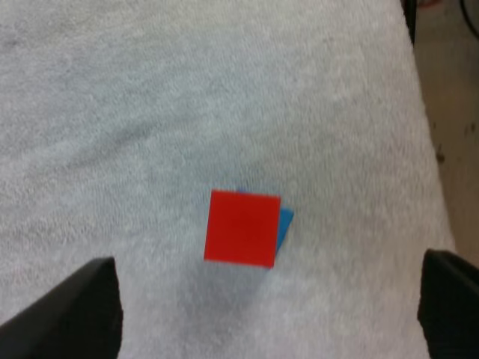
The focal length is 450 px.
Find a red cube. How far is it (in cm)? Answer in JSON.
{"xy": [243, 228], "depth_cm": 25.4}
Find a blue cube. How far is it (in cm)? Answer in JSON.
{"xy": [284, 223], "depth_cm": 31.5}
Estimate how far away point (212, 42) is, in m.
0.345
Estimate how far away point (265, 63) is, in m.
0.343
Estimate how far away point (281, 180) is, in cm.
33.1
